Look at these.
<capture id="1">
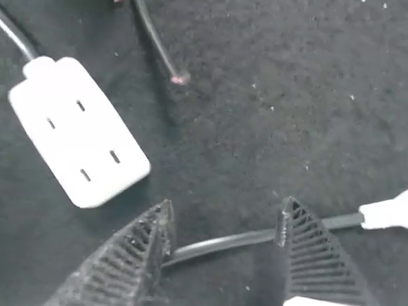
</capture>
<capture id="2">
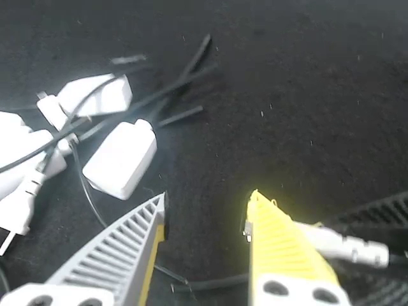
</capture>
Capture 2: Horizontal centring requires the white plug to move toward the right.
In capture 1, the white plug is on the left.
